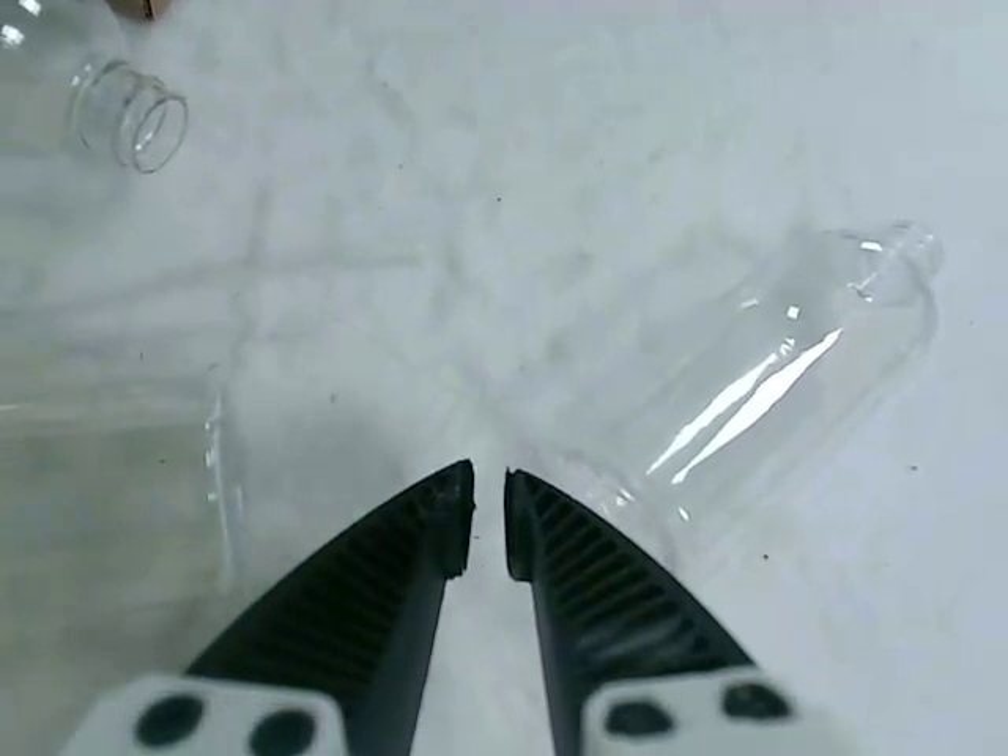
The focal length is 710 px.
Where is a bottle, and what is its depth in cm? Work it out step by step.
Pixel: (775, 363)
Edges: (700, 305), (820, 448)
Span in the image = sqrt((820 - 700)**2 + (448 - 305)**2) = 187 px
True span ~ 4.8 cm
Depth = focal length * true span / span in the image = 710 * 4.8 / 187 = 18.2 cm
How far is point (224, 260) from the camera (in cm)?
16.0
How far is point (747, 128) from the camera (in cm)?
20.8
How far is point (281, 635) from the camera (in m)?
0.088
